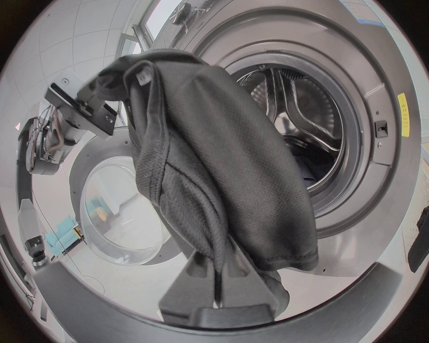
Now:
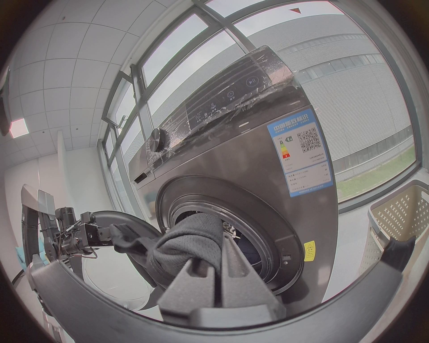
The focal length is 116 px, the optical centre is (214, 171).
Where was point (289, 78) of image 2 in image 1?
out of view
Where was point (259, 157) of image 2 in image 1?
out of view
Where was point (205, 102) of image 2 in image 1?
out of view
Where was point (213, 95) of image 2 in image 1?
out of view
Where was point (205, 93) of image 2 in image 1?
out of view
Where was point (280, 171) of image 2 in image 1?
out of view
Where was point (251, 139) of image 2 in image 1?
out of view
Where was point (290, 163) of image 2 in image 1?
out of view
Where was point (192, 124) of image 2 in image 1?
out of view
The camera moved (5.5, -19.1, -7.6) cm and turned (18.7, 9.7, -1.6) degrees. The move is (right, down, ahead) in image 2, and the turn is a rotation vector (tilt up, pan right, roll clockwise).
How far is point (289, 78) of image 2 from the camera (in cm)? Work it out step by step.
In image 1: out of view, so can't triangulate
Estimated depth ≈ 10.6 cm
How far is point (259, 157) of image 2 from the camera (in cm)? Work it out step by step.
In image 1: out of view, so can't triangulate
Estimated depth ≈ 16.2 cm
